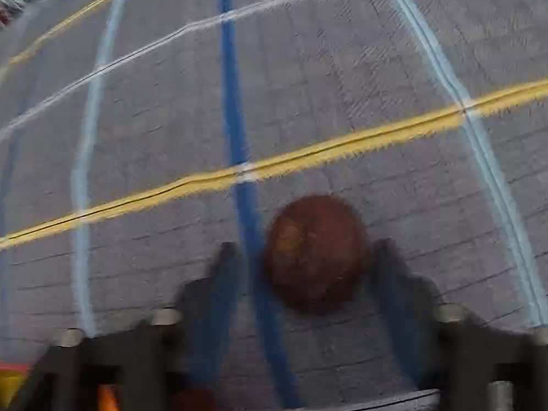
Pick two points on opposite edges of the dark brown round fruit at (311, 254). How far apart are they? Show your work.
Physical size ~ 3.7 cm
Endpoints: (263, 254), (370, 254)
Apparent size = 370 - 263 = 107 px
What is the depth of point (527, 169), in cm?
12.5
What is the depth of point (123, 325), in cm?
13.3
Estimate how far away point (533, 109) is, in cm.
13.3
